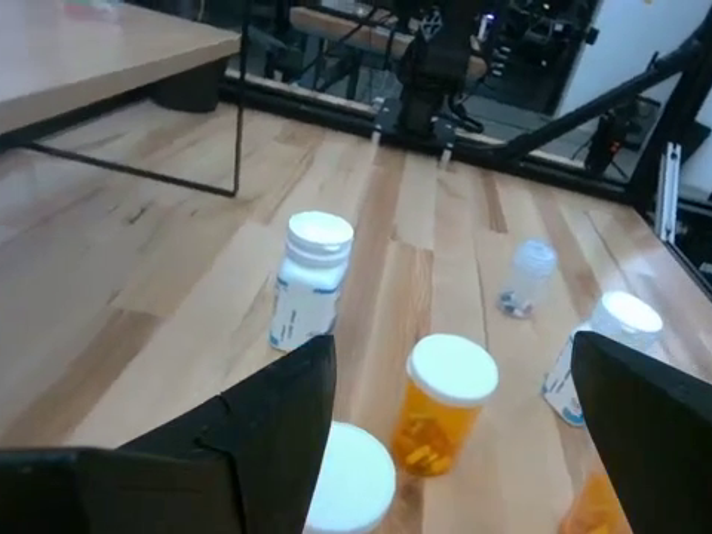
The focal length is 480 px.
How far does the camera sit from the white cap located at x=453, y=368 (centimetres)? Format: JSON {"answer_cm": 23}
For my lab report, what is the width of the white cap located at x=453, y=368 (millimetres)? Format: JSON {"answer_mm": 43}
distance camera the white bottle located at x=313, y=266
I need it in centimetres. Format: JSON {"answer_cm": 28}
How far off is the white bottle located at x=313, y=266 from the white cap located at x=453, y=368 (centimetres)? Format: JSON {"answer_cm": 10}
